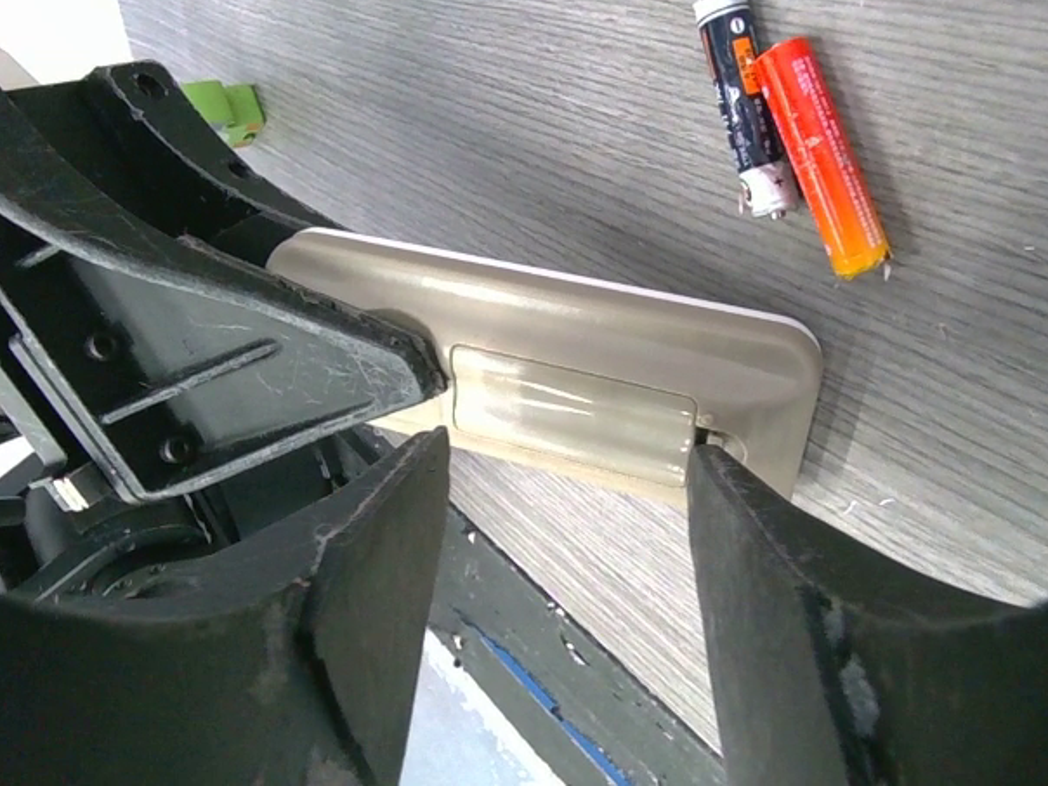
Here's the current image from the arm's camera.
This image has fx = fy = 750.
I need the width of the orange battery at x=788, y=66. Use centimeters.
about 1.0 centimetres
how long the orange battery at x=788, y=66 is? Use centimeters.
about 4.2 centimetres
Distance of the dark battery at x=720, y=13 relative to the orange battery at x=788, y=66? Use centimeters.
about 1.8 centimetres
